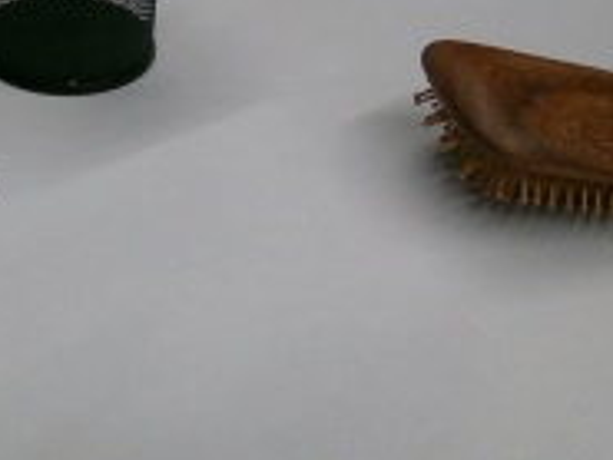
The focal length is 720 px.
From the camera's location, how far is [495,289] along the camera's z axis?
0.889 feet

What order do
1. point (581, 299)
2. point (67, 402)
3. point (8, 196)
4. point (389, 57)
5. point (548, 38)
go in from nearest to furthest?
point (67, 402)
point (8, 196)
point (581, 299)
point (389, 57)
point (548, 38)

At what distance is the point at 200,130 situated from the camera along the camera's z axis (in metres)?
0.306

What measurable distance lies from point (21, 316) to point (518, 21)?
355 mm

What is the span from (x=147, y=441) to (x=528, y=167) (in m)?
0.168

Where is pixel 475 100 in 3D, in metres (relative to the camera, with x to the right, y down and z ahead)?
(0.064, -0.050, 0.278)

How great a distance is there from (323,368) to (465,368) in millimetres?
48

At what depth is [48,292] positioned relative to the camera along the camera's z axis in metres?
0.228

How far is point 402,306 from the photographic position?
0.255 meters

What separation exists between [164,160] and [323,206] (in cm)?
6.7

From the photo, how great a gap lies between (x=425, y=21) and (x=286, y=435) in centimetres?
29.2

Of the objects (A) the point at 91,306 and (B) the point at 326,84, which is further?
(B) the point at 326,84

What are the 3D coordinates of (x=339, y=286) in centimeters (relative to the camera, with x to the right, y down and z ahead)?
(1.1, 1.9, 25.6)

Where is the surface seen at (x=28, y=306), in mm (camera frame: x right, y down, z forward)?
(-88, 24, 223)

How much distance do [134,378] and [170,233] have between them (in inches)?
2.46

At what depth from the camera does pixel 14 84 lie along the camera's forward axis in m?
0.303

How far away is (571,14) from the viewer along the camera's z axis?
474 mm

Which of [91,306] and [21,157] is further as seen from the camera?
[21,157]

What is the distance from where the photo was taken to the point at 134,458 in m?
0.195

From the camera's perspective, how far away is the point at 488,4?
46.1cm

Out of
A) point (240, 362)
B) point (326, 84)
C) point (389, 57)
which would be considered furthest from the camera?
point (389, 57)

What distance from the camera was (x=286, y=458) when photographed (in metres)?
0.204

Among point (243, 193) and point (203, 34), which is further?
point (203, 34)
